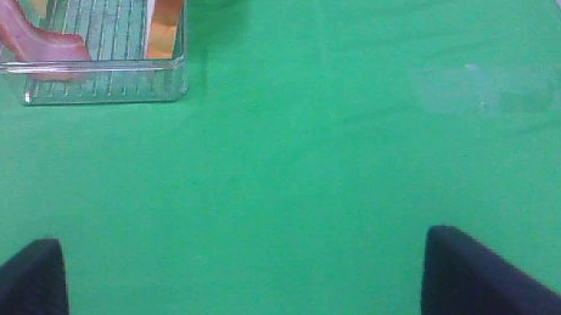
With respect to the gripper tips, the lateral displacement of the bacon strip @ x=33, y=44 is 14.9 cm to the left.
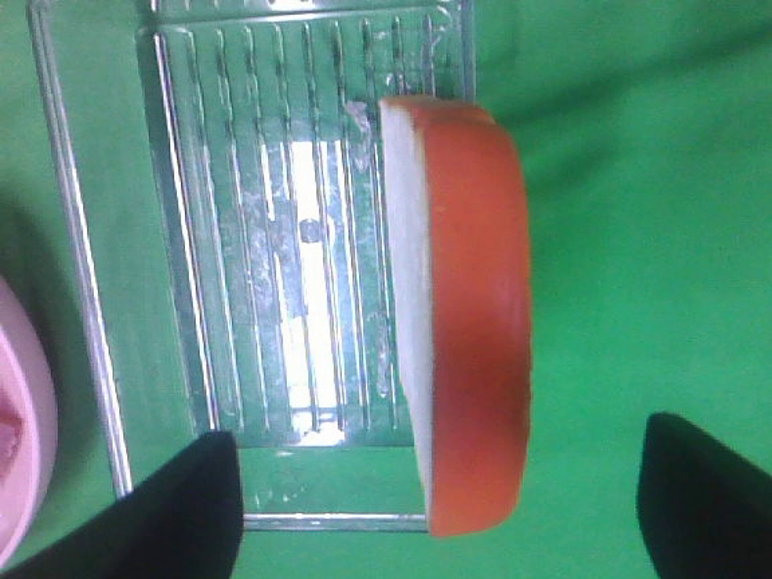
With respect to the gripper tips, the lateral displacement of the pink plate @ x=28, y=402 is 15.0 cm to the left.
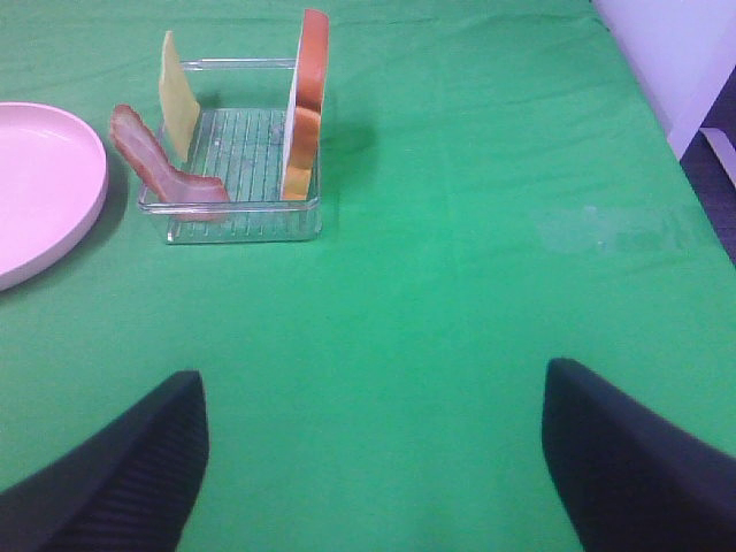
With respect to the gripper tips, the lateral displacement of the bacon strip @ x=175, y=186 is 14.9 cm to the left.
